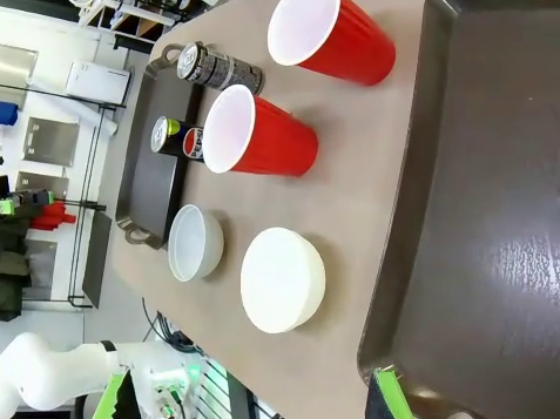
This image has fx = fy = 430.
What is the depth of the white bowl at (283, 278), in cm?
44.7
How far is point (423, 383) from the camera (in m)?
0.340
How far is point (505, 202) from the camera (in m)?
0.290
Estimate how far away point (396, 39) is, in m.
0.384
